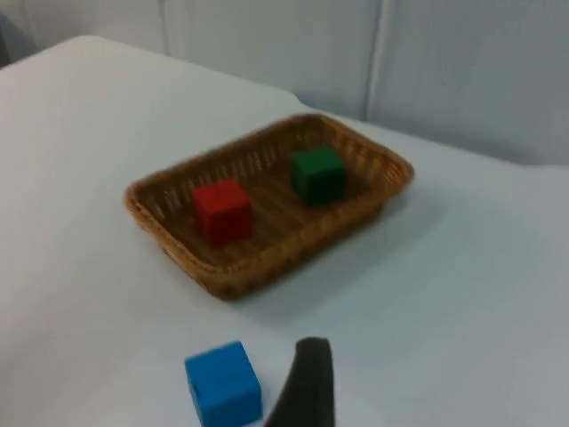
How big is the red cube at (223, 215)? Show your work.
True size ≈ 6.5 cm
Edges: (215, 183), (230, 241)
Apparent size = sqrt((230 - 215)^2 + (241 - 183)^2) = 60 px
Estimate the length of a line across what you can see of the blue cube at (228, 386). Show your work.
True size ≈ 5.3 cm
Edges: (192, 399), (256, 377)
Apparent size = sqrt((256 - 192)^2 + (399 - 377)^2) = 68 px
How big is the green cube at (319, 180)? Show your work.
True size ≈ 6.5 cm
Edges: (313, 150), (324, 203)
Apparent size = sqrt((324 - 313)^2 + (203 - 150)^2) = 54 px
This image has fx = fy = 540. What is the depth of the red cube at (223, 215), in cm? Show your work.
Distance from the camera = focal length * true size / apparent size = 540 * 6.5 / 60 = 58.5 cm
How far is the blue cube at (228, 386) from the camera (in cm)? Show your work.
Distance from the camera = focal length * true size / apparent size = 540 * 5.3 / 68 = 42.1 cm
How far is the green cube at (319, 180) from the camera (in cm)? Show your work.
Distance from the camera = focal length * true size / apparent size = 540 * 6.5 / 54 = 65.0 cm
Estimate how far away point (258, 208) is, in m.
0.65
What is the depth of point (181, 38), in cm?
95.7
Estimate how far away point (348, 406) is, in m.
0.46
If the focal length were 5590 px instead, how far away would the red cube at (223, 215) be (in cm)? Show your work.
Distance from the camera = focal length * true size / apparent size = 5590 * 6.5 / 60 = 605.6 cm
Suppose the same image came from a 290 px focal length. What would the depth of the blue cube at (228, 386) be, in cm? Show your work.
Distance from the camera = focal length * true size / apparent size = 290 * 5.3 / 68 = 22.6 cm
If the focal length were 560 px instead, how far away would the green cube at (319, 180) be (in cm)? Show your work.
Distance from the camera = focal length * true size / apparent size = 560 * 6.5 / 54 = 67.4 cm
